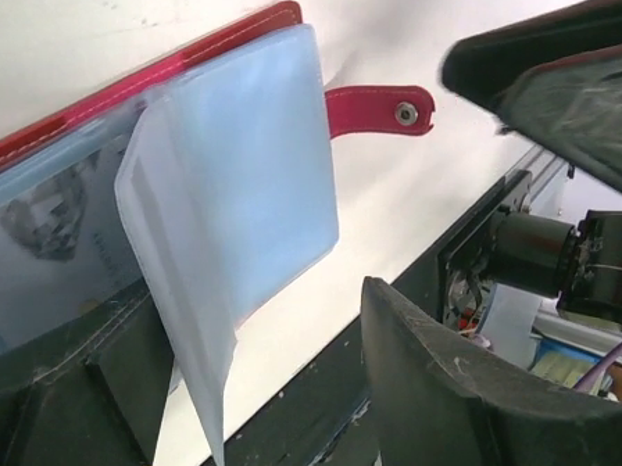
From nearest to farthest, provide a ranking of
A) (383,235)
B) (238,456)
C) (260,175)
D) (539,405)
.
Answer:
1. (539,405)
2. (260,175)
3. (238,456)
4. (383,235)

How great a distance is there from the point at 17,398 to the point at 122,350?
3.5 cm

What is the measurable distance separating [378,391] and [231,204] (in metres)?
0.09

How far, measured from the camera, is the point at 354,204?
0.893 ft

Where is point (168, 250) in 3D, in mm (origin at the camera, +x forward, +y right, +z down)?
(138, -37, 4)

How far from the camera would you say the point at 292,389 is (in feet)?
0.88

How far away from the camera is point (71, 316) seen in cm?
14.3

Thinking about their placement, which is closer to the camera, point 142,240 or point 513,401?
point 513,401

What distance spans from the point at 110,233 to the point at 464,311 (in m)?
0.36

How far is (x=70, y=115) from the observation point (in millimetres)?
136

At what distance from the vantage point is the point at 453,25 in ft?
1.04

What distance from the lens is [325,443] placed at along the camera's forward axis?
0.31 meters

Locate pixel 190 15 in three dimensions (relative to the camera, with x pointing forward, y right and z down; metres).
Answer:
(0.161, -0.036, -0.065)

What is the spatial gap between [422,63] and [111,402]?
254mm

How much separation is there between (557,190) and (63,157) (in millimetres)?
652

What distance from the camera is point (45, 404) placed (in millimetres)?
68

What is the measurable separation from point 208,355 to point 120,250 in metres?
0.04

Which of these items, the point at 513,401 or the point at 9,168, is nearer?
the point at 513,401

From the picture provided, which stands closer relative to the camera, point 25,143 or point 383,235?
point 25,143

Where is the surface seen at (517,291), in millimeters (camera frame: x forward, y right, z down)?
(622, 231, 66)

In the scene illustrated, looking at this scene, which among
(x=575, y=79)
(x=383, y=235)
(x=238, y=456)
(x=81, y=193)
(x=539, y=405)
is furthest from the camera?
(x=383, y=235)

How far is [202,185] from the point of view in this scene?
168mm

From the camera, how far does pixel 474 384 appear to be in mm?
75
